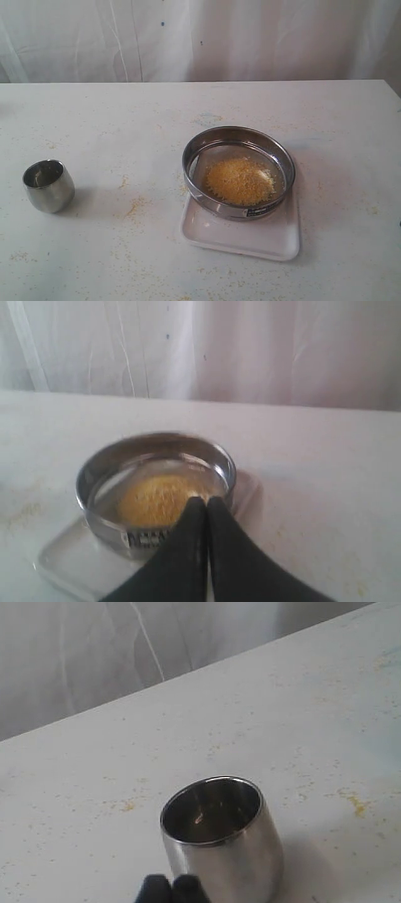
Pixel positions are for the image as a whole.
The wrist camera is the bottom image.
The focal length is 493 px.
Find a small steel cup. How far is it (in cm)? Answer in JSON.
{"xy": [224, 846], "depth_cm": 28.6}
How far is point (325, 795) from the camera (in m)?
0.403
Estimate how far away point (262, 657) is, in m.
0.693
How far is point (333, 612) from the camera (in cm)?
78.6
